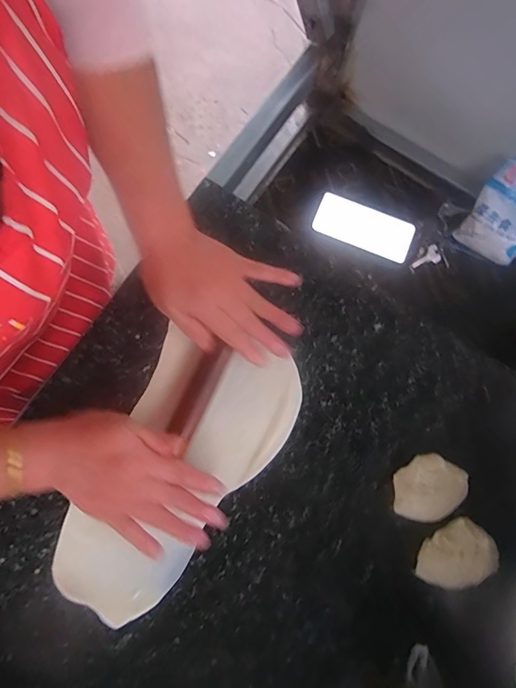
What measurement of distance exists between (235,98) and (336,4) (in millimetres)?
1026

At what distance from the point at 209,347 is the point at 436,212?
0.488m

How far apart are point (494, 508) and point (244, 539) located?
0.244 meters

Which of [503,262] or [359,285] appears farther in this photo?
[503,262]

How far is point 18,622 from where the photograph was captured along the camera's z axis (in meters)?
0.401

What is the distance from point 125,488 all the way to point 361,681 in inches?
11.36

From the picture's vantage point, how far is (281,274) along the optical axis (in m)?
0.427

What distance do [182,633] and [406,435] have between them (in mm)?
292

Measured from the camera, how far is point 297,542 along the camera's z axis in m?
0.417

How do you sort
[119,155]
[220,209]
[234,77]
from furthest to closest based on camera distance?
[234,77], [220,209], [119,155]

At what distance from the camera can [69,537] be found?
1.368 feet

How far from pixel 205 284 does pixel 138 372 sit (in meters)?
0.126

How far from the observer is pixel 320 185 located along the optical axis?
70.6cm

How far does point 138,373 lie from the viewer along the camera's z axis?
44.9cm

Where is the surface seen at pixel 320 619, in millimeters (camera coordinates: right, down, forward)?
(60, 266, 406)

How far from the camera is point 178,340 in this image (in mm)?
450

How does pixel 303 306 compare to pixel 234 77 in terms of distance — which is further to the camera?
pixel 234 77

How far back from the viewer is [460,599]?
39.6 cm

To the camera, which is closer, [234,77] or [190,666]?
[190,666]

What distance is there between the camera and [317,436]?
17.24 inches

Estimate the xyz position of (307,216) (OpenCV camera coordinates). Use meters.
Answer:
(0.079, -0.203, 0.674)

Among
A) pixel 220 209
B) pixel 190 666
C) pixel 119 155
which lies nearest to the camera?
pixel 119 155

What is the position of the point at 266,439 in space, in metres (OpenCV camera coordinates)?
(0.008, 0.097, 0.428)
